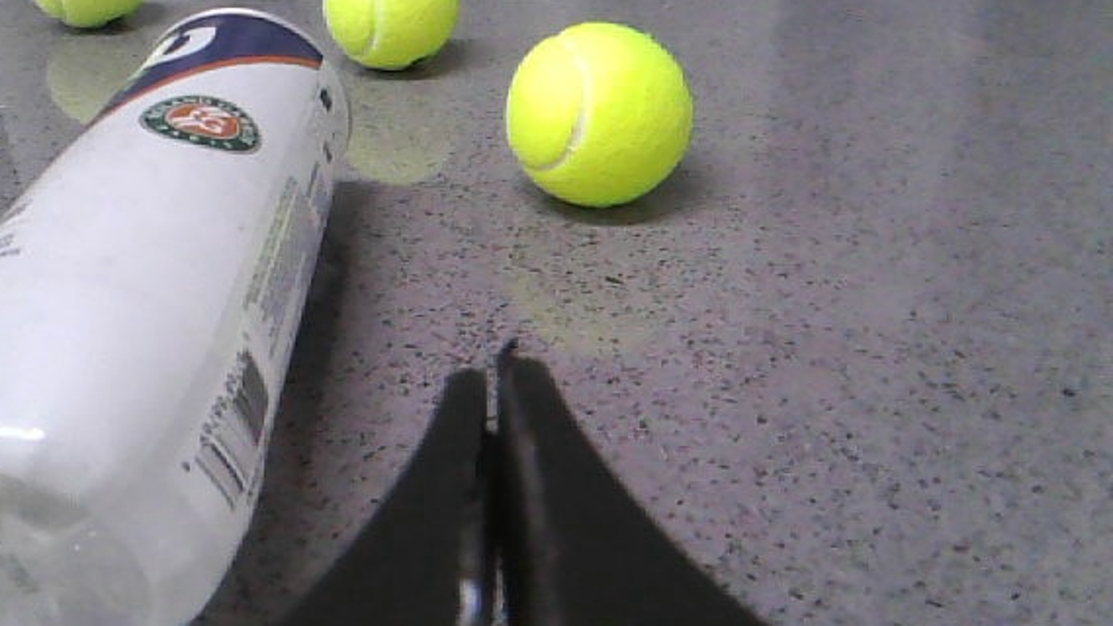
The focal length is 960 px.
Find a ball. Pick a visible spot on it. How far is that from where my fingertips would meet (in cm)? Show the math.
Where the fingertips would meet: pixel (500, 435), depth ≈ 11.7 cm
Ball: pixel (601, 106), depth ≈ 31.5 cm
Ahead = object depth - fingertip depth = 31.5 - 11.7 = 19.8 cm
Right of the fingertips ≈ 3.4 cm
Down from the fingertips ≈ -5.4 cm
Straight-line distance = √(ahead² + right² + down²) = √(19.8² + 3.4² + (-5.4)²) = 20.8 cm
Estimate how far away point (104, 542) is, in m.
0.139
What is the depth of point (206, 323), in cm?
17.2
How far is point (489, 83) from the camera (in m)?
0.465
